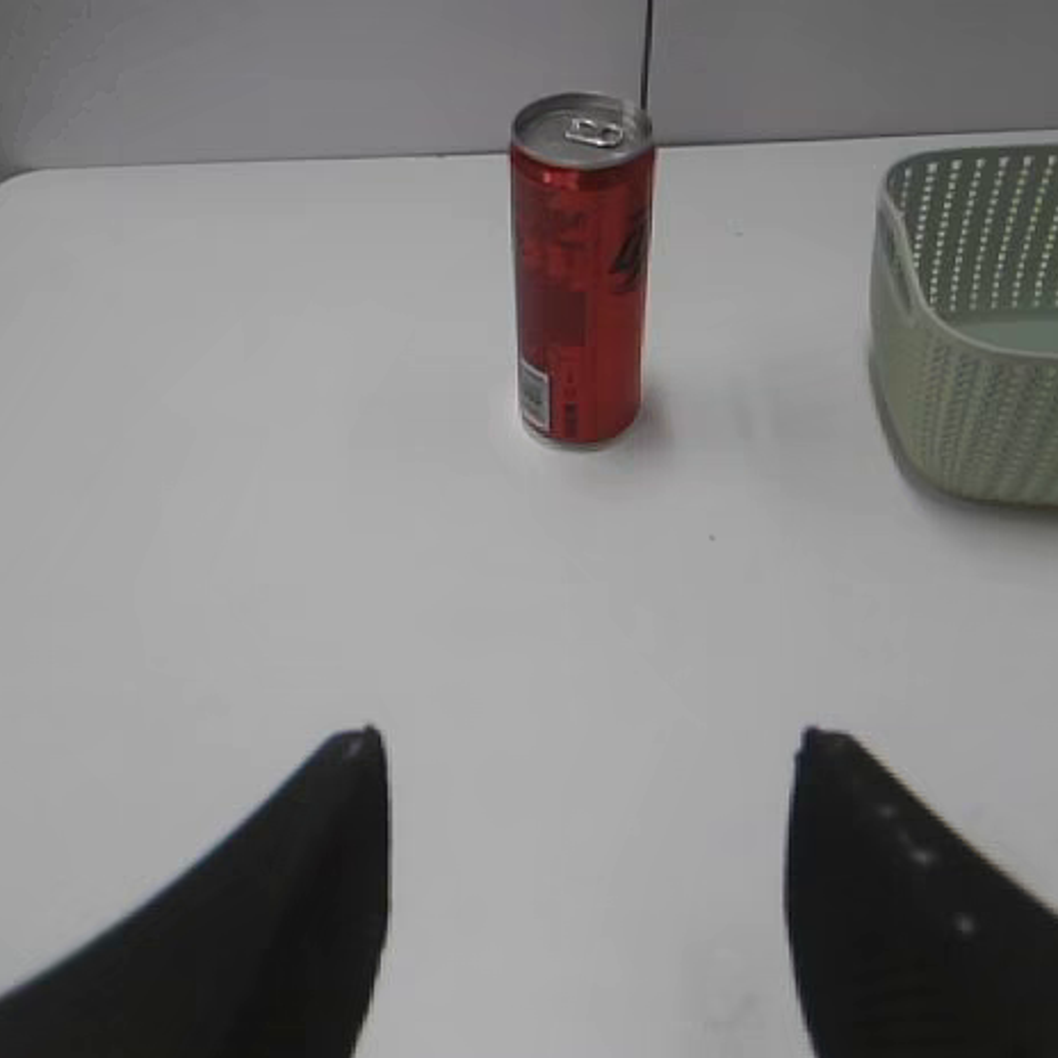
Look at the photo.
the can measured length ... 14.3 cm
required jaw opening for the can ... 5.1 cm
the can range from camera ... 42.8 cm
